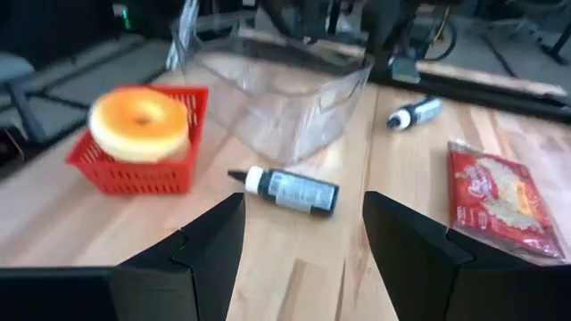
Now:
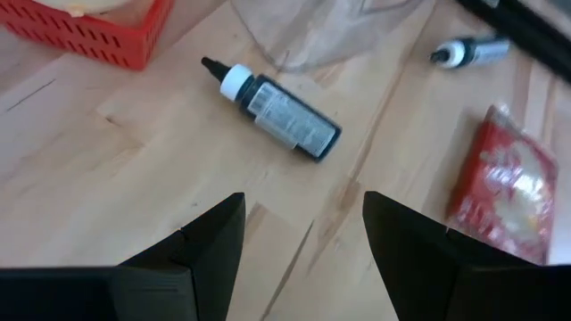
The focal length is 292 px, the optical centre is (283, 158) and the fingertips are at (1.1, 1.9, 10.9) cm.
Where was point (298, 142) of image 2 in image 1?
[312, 204]
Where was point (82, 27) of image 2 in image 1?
[149, 173]
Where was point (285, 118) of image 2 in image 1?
[296, 189]
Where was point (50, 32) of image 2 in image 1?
[129, 183]
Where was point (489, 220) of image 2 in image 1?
[486, 219]
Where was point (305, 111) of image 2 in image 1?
[308, 181]
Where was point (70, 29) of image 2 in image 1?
[142, 177]
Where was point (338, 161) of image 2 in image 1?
[348, 211]
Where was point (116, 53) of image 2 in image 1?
[172, 183]
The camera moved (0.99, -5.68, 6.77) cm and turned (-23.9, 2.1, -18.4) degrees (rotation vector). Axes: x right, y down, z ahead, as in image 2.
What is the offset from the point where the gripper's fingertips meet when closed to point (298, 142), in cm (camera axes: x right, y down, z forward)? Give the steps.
In image 1: (312, 204)
Lens distortion: small
Corrected for the turn = (312, 204) rotated by (23.9, -2.1, 18.4) degrees = (305, 88)
Disparity in y = 88 - 142 = -54 px
Pixels from centre = 88 - 158 = -70 px
Depth = (focal length * move down - pixels from centre * move ahead) / disparity = (292 * (-5.68) - (-70) * 6.77) / (-54) = (-1658.56 - (-473.9)) / (-54) = -1184.66 / (-54) = 21.9 cm
Right of the camera = (x - centre x) * depth / focal length = (298 - 283) * 21.9 / 292 = 1.1 cm
Down from the camera = (y - centre y) * depth / focal length = (142 - 158) * 21.9 / 292 = -1.2 cm
Offset = (right, down, depth) - fingertips = (1.1, -1.2, 21.9) - (1.1, 1.9, 10.9) = (0.0, -3.1, 11.0) cm
Would closing now pinch that exact spot? no
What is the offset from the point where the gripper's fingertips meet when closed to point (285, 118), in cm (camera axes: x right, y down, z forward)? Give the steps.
In image 1: (296, 189)
Lens distortion: small
Corrected for the turn = (296, 189) rotated by (23.9, -2.1, 18.4) degrees = (295, 67)
Disparity in y = 67 - 118 = -51 px
Pixels from centre = 67 - 158 = -91 px
Depth = (focal length * move down - pixels from centre * move ahead) / disparity = (292 * (-5.68) - (-91) * 6.77) / (-51) = (-1658.56 - (-616.07)) / (-51) = -1042.49 / (-51) = 20.4 cm
Right of the camera = (x - centre x) * depth / focal length = (285 - 283) * 20.4 / 292 = 0.1 cm
Down from the camera = (y - centre y) * depth / focal length = (118 - 158) * 20.4 / 292 = -2.8 cm
Offset = (right, down, depth) - fingertips = (0.1, -2.8, 20.4) - (1.1, 1.9, 10.9) = (-1.0, -4.7, 9.5) cm
Would closing now pinch that exact spot? no
